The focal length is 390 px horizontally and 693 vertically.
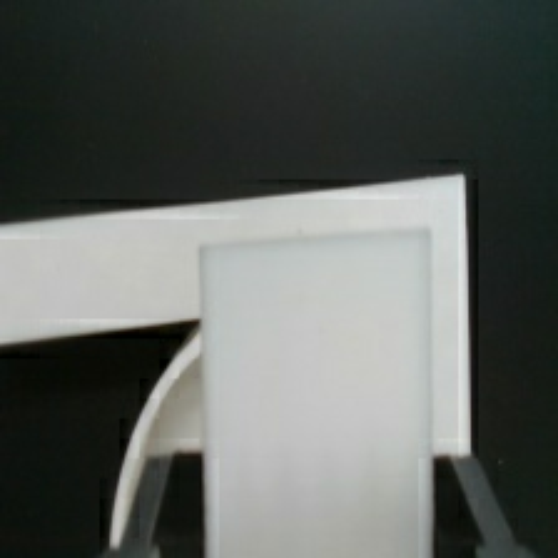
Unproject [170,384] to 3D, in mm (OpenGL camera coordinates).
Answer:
(-36, -20, -127)

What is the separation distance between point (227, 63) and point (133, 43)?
0.115ft

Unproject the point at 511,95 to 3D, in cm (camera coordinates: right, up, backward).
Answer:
(9.1, 4.0, -15.7)

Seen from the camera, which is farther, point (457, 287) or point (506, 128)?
point (506, 128)

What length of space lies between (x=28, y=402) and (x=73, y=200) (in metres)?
0.05

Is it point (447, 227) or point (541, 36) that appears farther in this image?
point (541, 36)

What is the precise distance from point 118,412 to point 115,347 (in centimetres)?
1.4

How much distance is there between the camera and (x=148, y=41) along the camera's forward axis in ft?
0.48

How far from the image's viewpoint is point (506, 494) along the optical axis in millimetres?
166

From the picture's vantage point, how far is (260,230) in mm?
124

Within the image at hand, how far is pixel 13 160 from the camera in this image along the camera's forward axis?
147 millimetres

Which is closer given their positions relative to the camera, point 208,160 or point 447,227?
point 447,227

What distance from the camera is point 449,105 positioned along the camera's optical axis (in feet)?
0.51

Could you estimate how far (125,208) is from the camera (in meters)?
0.15

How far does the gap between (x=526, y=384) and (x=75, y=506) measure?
0.18m

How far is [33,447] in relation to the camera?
153 millimetres

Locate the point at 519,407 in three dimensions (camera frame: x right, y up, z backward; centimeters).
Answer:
(9.8, -3.1, -16.5)

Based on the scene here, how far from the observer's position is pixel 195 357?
12.8cm

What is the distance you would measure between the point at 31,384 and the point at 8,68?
0.221 ft

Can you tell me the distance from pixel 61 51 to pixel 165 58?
38 millimetres

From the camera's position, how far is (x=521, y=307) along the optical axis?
162mm
